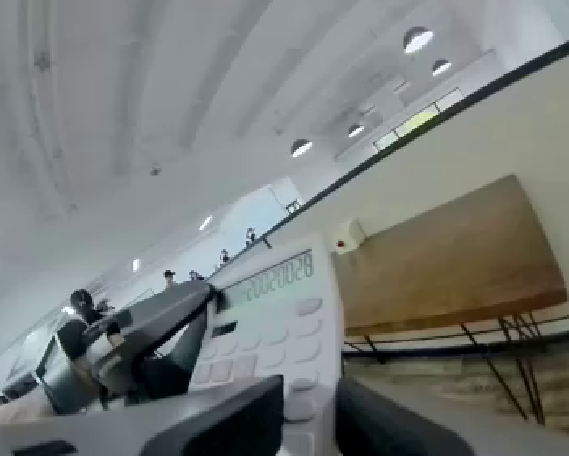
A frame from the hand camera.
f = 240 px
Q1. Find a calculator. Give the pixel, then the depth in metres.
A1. 272,325, 0.13 meters

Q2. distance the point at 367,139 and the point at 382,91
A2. They're about 1.30 meters apart.

